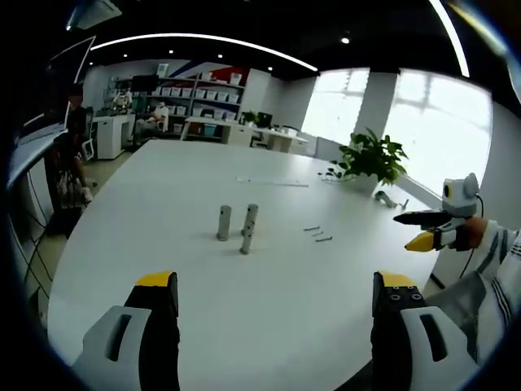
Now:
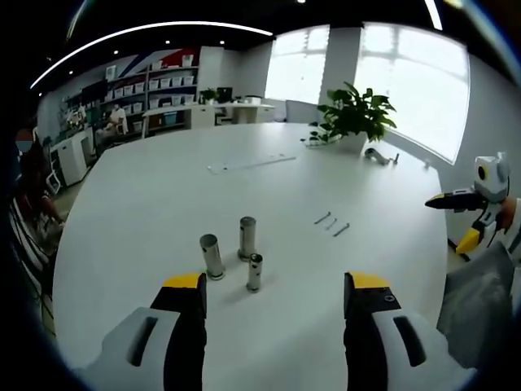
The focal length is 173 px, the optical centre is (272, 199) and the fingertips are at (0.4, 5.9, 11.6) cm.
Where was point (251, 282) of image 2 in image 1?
[244, 246]
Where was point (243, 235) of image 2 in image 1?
[248, 215]
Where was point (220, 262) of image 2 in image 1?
[227, 231]
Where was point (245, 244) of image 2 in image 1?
[247, 222]
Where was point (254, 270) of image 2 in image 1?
[248, 237]
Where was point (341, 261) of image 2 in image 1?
[315, 257]
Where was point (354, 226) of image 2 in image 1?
[336, 240]
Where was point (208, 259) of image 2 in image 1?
[222, 221]
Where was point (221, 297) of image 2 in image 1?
[221, 252]
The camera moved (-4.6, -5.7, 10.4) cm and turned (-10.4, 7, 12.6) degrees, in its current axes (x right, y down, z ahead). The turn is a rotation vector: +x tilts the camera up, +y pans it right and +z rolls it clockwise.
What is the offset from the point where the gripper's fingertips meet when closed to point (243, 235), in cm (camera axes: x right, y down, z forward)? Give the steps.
Same point in image 1: (248, 215)
Lens distortion: small
Without the rotation = (248, 215) rotated by (10.4, -7, -12.6) degrees = (227, 191)
Parallax in y = 191 - 235 = -44 px
Pixels from centre = 191 - 199 = -8 px
Depth = (focal length * move down - pixels from centre * move ahead) / parallax = (173 * (-5.7) - (-8) * 10.4) / (-44) = (-986.1 - (-83.2)) / (-44) = -902.9 / (-44) = 20.5 cm
Right of the camera: about -3.5 cm
Down from the camera: about 4.5 cm
Offset = (right, down, depth) - fingertips = (-3.5, 4.5, 20.5) - (0.4, 5.9, 11.6) = (-3.9, -1.4, 8.9) cm
Is that point where the fingertips would close? no
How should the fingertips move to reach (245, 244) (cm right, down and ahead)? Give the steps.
Same point in image 1: (247, 222)
Lens distortion: small
Without the rotation = (247, 222) rotated by (10.4, -7, -12.6) degrees = (228, 198)
Parallax in y = 198 - 244 = -46 px
Pixels from centre = 198 - 199 = -1 px
Depth = (focal length * move down - pixels from centre * move ahead) / parallax = (173 * (-5.7) - (-1) * 10.4) / (-46) = (-986.1 - (-10.4)) / (-46) = -975.7 / (-46) = 21.2 cm
Right of the camera: about -3.5 cm
Down from the camera: about 5.8 cm
Offset = (right, down, depth) - fingertips = (-3.5, 5.8, 21.2) - (0.4, 5.9, 11.6) = (-3.9, -0.1, 9.6) cm
Is that point where the fingertips would close? no
